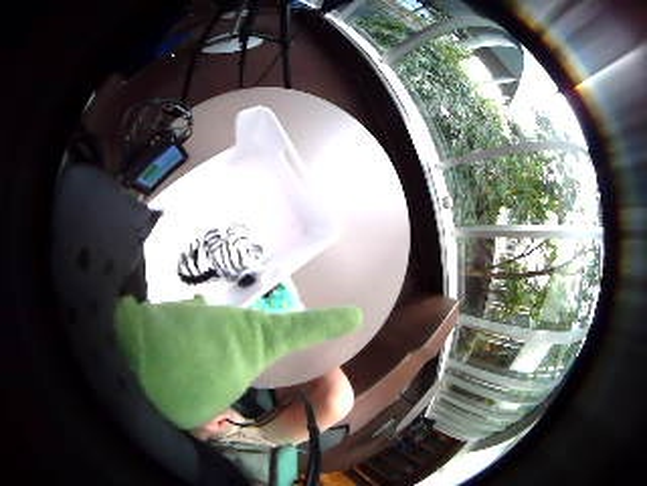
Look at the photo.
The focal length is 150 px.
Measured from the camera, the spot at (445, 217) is 119.3 cm away.
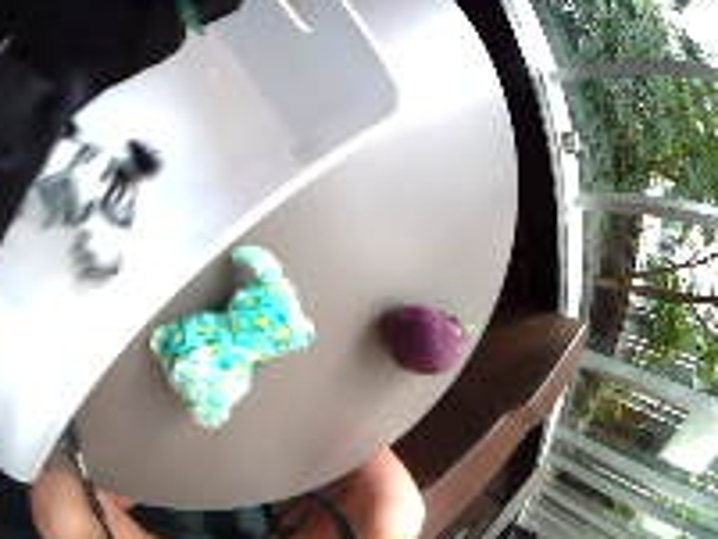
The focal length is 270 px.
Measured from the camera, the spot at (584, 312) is 151.2 cm away.
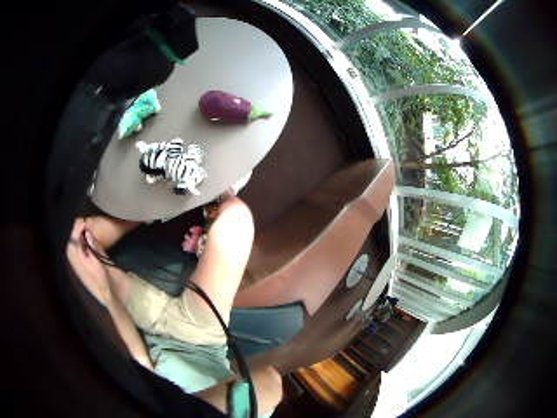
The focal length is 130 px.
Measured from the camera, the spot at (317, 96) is 103.0 cm away.
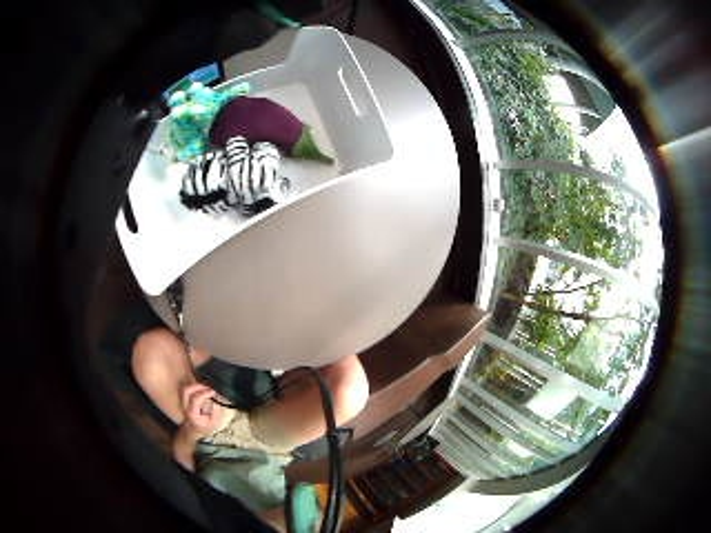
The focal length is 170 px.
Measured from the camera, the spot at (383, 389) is 67.7 cm away.
